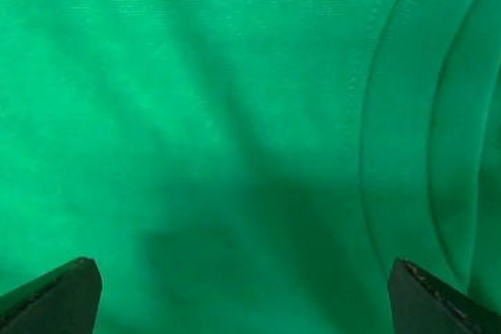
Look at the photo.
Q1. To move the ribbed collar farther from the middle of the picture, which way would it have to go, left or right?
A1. right

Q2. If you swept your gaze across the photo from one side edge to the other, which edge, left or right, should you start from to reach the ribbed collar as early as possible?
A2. right

